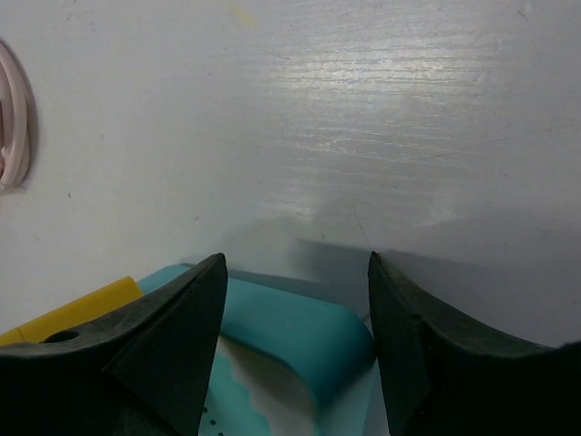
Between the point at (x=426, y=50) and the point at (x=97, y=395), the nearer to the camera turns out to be the point at (x=97, y=395).
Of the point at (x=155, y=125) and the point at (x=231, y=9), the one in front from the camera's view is the point at (x=231, y=9).
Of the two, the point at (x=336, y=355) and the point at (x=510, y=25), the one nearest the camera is the point at (x=510, y=25).
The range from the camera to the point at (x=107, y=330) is 81 millimetres.
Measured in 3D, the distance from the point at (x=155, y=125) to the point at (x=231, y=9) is 72 millimetres.
